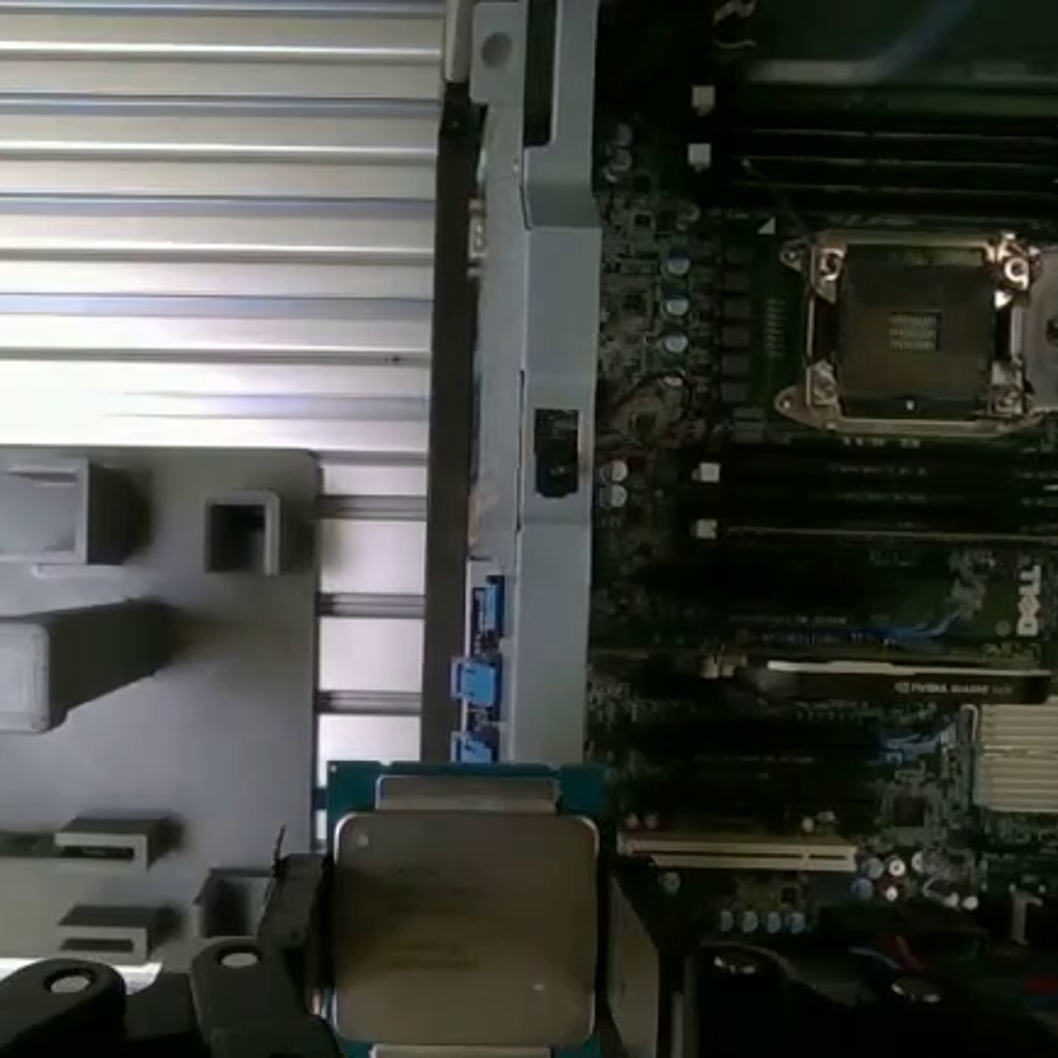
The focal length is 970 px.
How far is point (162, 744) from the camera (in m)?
0.386
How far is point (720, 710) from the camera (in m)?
0.368
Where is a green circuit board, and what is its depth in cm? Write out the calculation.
Position in the image: (759, 535)
Edges: (878, 210), (878, 898)
Size in pixels = 898 - 210 = 688 px
Actual size ≈ 26.1 cm
Distance from the camera = focal length · actual size / size in pixels = 970 · 26.1 / 688 = 36.8 cm
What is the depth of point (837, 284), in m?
0.360
